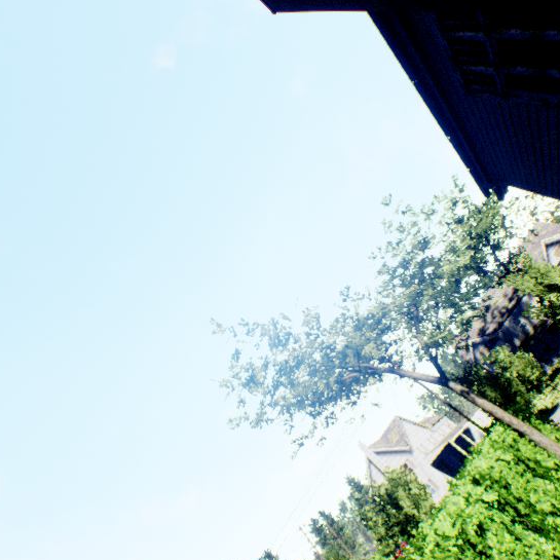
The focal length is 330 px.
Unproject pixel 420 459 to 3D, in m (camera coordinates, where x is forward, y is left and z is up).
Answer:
(46.25, -19.98, -25.72)

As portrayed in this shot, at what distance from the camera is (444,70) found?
6.60 metres

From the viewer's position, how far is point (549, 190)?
407 inches

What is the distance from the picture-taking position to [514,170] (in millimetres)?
9997

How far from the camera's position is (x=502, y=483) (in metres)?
9.55

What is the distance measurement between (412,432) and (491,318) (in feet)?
69.9

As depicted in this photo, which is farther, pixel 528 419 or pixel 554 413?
pixel 554 413

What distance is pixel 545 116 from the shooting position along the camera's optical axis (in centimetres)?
658

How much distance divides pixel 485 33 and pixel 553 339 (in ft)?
162

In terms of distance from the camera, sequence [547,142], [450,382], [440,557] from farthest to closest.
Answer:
[450,382]
[547,142]
[440,557]

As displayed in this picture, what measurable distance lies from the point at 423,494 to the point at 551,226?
37.5 meters

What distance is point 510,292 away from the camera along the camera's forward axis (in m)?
46.2

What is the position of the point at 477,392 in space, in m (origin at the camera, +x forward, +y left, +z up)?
(20.70, -12.32, -7.09)

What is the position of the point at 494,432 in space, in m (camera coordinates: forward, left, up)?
(14.55, -9.46, -6.77)

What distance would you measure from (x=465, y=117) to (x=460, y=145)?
1049 millimetres

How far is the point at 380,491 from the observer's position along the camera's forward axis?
999 inches

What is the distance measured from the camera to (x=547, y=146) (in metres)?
7.69

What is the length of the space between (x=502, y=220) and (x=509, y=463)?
35.7m

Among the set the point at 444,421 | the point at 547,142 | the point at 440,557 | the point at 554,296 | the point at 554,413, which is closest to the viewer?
the point at 440,557

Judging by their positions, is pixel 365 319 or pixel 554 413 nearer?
pixel 365 319

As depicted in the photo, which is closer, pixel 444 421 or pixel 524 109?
pixel 524 109

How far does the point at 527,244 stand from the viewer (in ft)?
156

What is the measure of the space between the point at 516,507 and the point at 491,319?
146ft
